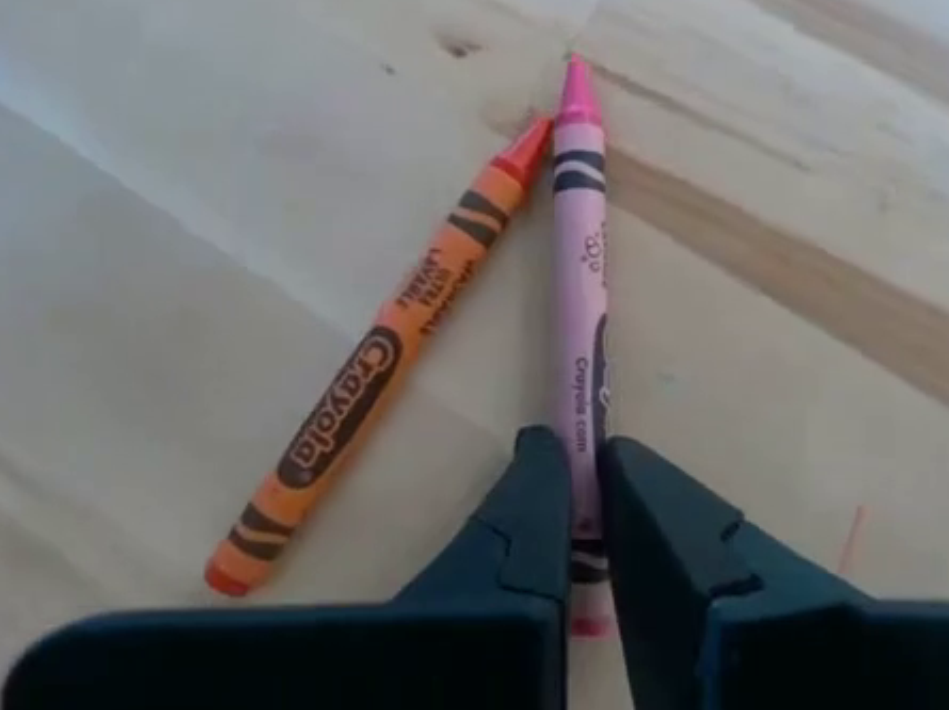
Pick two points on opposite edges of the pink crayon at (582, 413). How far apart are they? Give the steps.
Real size ≈ 9.2 cm
Edges: (574, 56), (588, 638)
Size in the image = √((588 - 574)² + (638 - 56)²) = 582 px
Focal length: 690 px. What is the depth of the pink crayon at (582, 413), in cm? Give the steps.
Distance from the camera = focal length · real size / size in the image = 690 · 9.2 / 582 = 10.9 cm
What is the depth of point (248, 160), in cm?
11.9
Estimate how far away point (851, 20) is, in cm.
11.5
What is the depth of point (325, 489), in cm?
10.9
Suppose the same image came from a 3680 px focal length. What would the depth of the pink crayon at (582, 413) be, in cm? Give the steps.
Distance from the camera = focal length · real size / size in the image = 3680 · 9.2 / 582 = 58.2 cm
